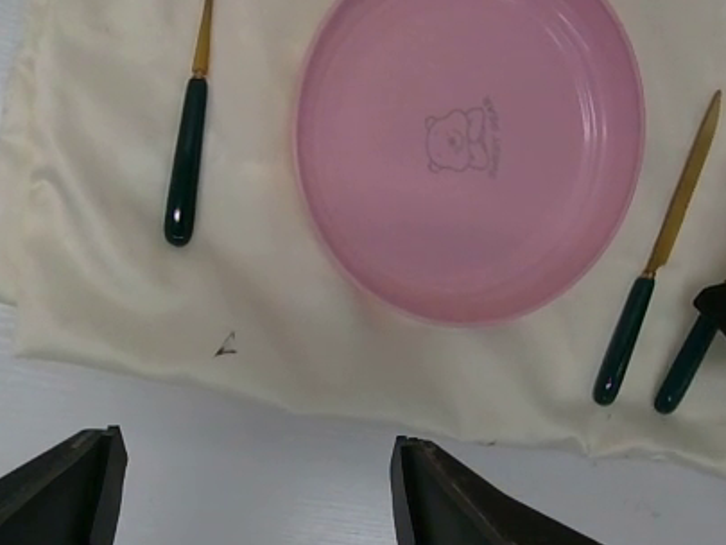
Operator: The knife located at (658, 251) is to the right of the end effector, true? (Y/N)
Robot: Y.
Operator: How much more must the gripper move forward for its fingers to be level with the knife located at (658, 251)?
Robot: 24.6 centimetres.
